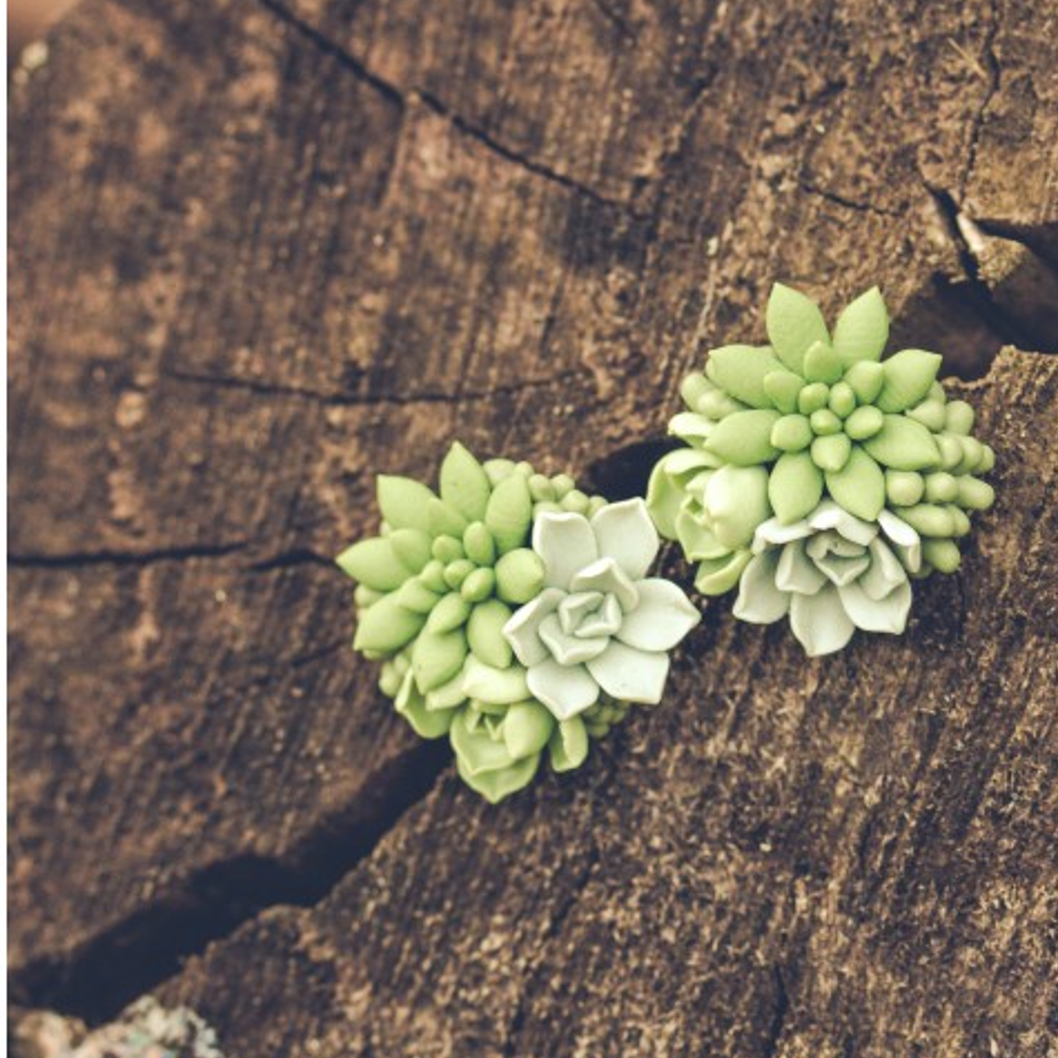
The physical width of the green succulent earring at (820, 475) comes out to 2 cm.
